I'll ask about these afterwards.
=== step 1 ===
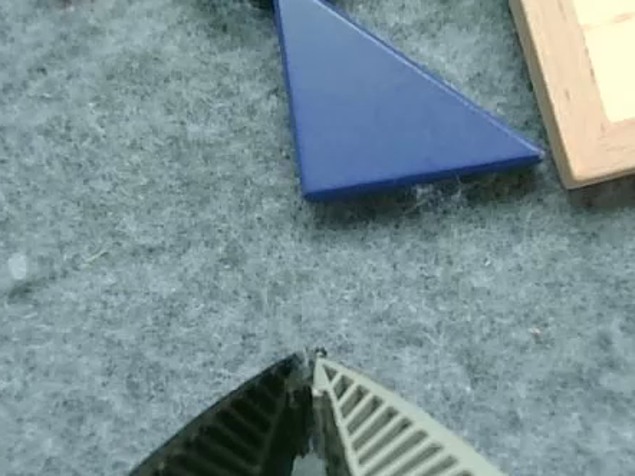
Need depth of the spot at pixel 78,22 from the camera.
Depth: 149 mm.
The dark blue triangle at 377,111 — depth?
The dark blue triangle at 377,111 sits about 128 mm away.
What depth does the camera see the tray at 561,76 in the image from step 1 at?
124 mm or so.
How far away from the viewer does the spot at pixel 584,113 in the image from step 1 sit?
Looks like 123 mm.
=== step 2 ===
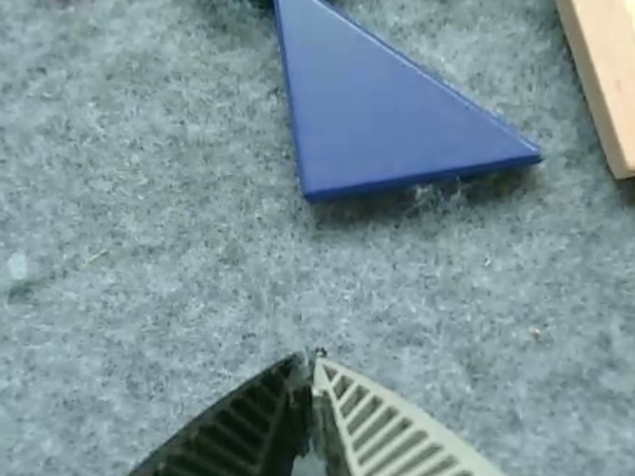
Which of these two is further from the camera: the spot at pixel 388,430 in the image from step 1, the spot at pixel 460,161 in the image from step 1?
The spot at pixel 460,161 in the image from step 1, by depth.
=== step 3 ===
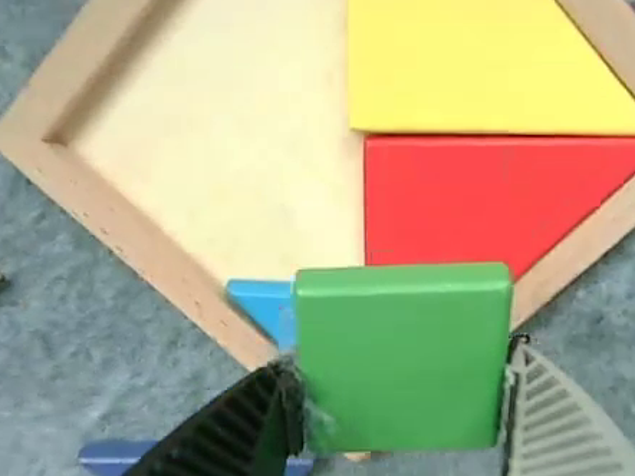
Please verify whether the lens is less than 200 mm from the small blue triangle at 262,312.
yes
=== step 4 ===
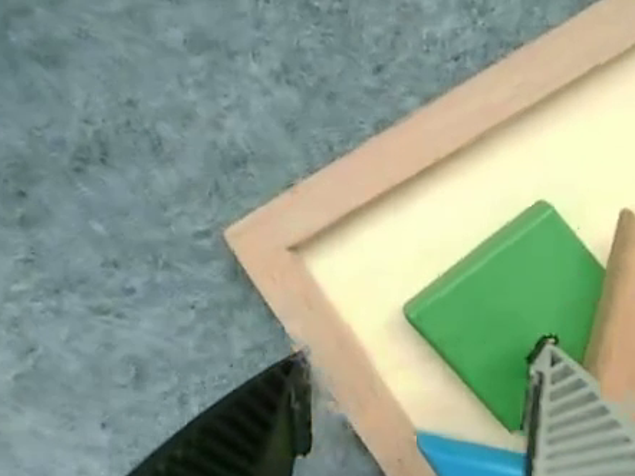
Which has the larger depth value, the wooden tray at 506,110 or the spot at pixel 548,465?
The wooden tray at 506,110 is farther.
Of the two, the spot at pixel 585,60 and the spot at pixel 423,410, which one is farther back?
The farther one is the spot at pixel 423,410.
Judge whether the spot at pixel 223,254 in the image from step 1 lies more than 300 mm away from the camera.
no
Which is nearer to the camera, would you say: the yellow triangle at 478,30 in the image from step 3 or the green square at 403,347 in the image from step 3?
The nearer one is the green square.
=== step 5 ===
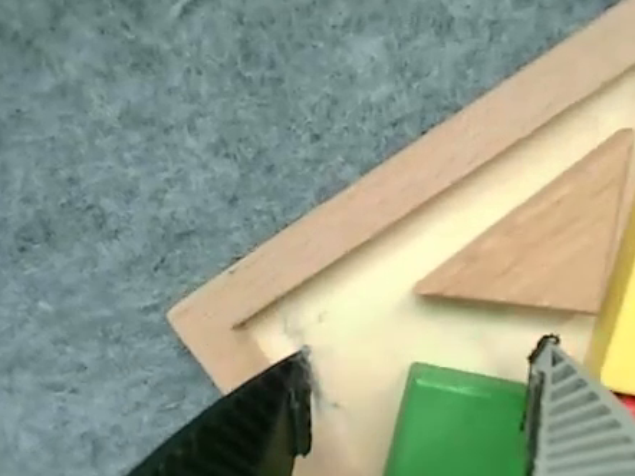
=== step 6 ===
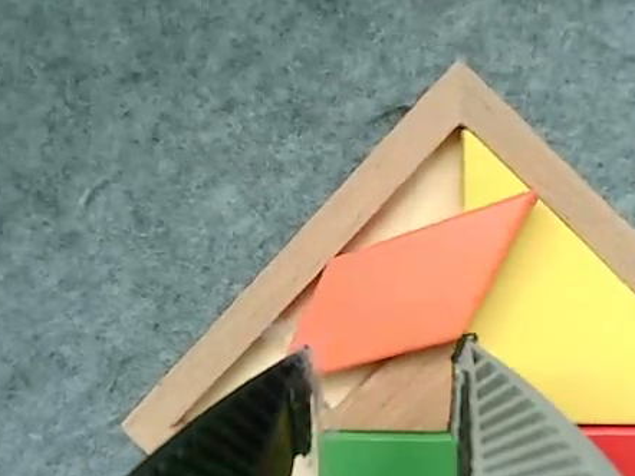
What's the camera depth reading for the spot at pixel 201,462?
I'd estimate 97 mm.
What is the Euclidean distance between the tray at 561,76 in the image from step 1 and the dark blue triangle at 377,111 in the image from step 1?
roughly 35 mm
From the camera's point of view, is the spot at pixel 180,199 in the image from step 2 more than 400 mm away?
no
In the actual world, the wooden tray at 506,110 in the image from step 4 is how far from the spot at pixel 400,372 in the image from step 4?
They're about 58 mm apart.
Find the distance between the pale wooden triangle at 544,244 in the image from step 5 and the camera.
About 119 mm from the camera.
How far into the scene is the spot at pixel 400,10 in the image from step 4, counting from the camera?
It's 127 mm away.
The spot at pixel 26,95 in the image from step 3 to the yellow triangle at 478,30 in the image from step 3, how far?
Best guess: 102 mm.
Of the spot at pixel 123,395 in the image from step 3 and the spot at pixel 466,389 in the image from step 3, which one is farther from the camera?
Looks like the spot at pixel 123,395 in the image from step 3.
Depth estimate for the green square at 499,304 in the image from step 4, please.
125 mm from the camera.
